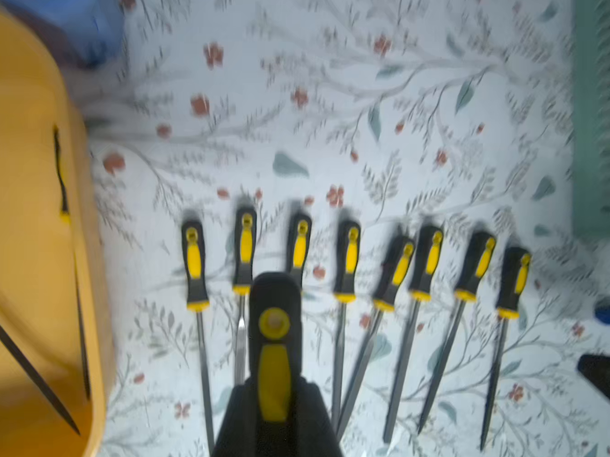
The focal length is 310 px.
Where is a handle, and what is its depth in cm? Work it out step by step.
Position in the image: (349, 229)
Endpoints: (343, 302), (350, 220)
Size in the image = sqrt((350 - 343)^2 + (302 - 220)^2) = 82 px
Actual size: about 6.1 cm
Depth = focal length * actual size / size in the image = 310 * 6.1 / 82 = 23.1 cm
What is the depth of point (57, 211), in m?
0.210
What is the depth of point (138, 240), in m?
0.221
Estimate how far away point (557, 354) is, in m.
0.290
